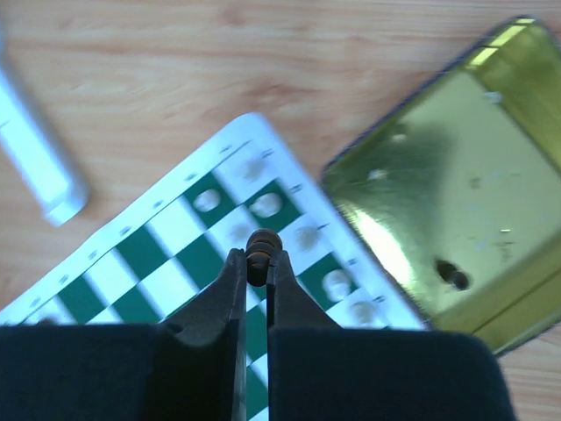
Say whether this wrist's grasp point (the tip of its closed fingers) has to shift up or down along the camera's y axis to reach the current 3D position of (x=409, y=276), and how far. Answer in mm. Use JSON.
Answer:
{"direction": "down", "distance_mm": 34}

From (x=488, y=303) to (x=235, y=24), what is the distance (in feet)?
0.980

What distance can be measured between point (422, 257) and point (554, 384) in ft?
0.461

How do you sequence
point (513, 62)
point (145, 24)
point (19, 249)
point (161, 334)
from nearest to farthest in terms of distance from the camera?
point (161, 334) < point (513, 62) < point (145, 24) < point (19, 249)

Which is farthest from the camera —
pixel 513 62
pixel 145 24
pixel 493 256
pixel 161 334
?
pixel 145 24

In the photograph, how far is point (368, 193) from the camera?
300mm

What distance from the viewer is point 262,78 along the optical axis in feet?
1.003

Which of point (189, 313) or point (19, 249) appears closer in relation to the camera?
point (189, 313)

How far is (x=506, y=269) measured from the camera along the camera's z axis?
11.40 inches

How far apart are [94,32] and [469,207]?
0.342 meters

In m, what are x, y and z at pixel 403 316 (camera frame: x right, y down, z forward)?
(0.098, 0.084, 0.301)

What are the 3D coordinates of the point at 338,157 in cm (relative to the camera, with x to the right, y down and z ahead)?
(4.7, -4.2, 30.2)

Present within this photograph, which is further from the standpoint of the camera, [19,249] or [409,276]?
[19,249]

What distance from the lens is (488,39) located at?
0.913ft

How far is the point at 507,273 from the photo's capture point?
28.9 centimetres

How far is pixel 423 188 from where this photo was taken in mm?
294

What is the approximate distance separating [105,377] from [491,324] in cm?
31.4

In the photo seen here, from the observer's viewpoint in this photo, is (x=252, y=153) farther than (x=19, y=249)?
No

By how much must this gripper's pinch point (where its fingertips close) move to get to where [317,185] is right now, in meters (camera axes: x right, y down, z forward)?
(0.037, -0.039, 0.155)

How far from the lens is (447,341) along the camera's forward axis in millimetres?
33

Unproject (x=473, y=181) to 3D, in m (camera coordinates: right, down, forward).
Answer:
(0.149, -0.023, 0.290)

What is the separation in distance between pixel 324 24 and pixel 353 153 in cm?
10.5

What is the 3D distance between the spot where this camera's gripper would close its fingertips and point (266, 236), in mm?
16

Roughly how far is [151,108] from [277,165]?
0.388 feet

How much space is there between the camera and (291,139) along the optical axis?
12.02 inches

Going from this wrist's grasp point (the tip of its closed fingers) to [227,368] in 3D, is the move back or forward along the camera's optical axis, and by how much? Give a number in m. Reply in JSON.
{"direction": "back", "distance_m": 0.095}

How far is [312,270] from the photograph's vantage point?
30.7 centimetres
